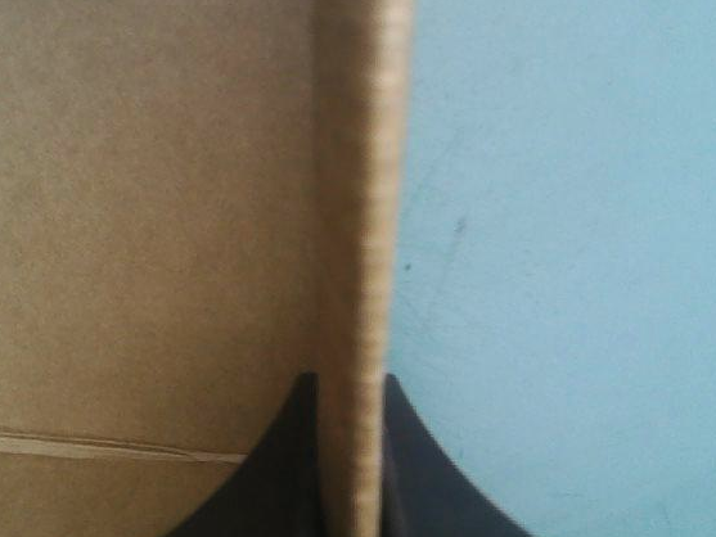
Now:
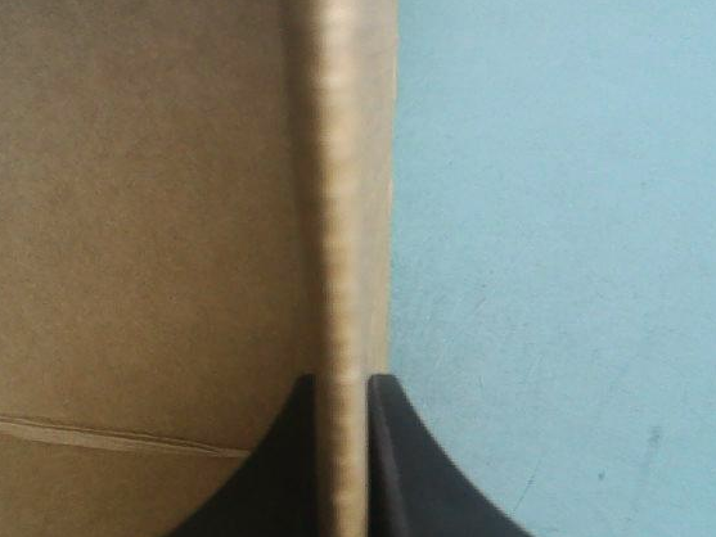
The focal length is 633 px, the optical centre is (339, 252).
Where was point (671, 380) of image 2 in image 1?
[475, 173]
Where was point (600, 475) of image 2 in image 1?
[406, 265]
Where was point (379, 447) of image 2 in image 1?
on the gripper
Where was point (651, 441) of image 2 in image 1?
[454, 230]
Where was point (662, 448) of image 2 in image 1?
[465, 236]
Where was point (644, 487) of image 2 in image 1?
[447, 272]
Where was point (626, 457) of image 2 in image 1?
[431, 247]
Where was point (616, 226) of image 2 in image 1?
[425, 28]
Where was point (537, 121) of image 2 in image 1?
out of view
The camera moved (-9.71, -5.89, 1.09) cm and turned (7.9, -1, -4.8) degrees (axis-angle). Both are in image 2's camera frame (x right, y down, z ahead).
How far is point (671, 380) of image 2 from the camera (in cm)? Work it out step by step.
In image 1: (475, 173)
Lens distortion: small
With the camera's turn undone = (475, 173) rotated by (-7.9, 1, 4.8) degrees = (488, 273)
Disparity in x = 488 − 671 = -183 px
Pixels from centre = 488 − 339 = 149 px
Depth = (focal length × move right − pixels from centre × move ahead) ÷ disparity = (633 × (-9.71) − 149 × 1.09) ÷ (-183) = (-6146.43 − 162.41) ÷ (-183) = -6308.84 ÷ (-183) = 34.5 cm
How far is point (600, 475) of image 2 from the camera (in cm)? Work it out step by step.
In image 1: (406, 265)
Lens distortion: small
With the camera's turn undone = (406, 265) rotated by (-7.9, 1, 4.8) degrees = (413, 359)
Disparity in x = 413 − 600 = -187 px
Pixels from centre = 413 − 339 = 74 px
Depth = (focal length × move right − pixels from centre × move ahead) ÷ disparity = (633 × (-9.71) − 74 × 1.09) ÷ (-187) = (-6146.43 − 80.66) ÷ (-187) = -6227.09 ÷ (-187) = 33.3 cm
